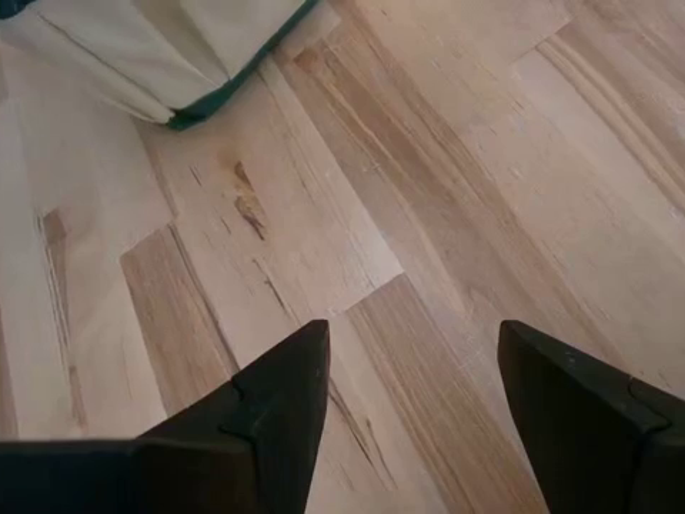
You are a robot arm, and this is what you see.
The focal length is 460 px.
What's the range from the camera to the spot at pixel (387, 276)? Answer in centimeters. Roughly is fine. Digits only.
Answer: 20
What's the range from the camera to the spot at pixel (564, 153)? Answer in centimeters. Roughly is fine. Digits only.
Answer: 19
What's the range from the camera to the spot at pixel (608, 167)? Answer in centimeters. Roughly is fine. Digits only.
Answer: 18
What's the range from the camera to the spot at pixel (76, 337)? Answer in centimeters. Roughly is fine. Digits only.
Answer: 26
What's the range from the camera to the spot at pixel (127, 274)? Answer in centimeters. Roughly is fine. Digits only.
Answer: 26
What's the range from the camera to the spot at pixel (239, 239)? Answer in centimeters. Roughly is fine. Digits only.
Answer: 24
